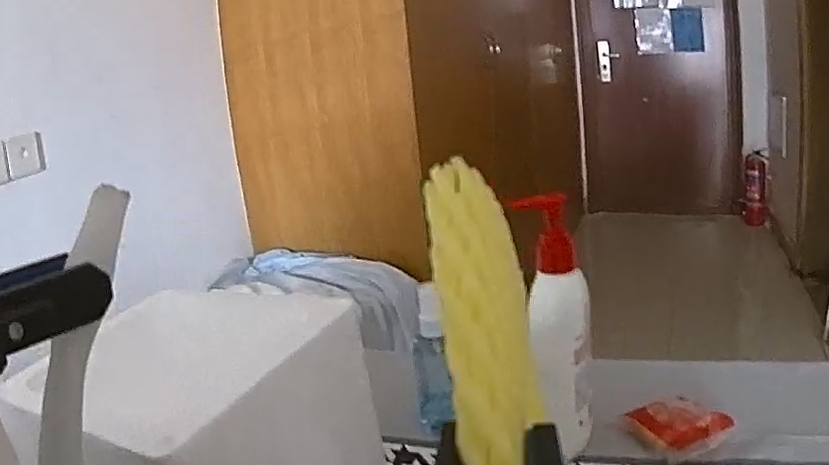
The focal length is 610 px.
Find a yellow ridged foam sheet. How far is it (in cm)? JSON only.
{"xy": [476, 268], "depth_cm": 11.3}
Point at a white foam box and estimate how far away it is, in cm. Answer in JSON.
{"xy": [233, 460], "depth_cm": 25.4}
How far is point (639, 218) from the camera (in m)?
3.809
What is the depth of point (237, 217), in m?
1.683
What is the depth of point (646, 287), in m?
2.746
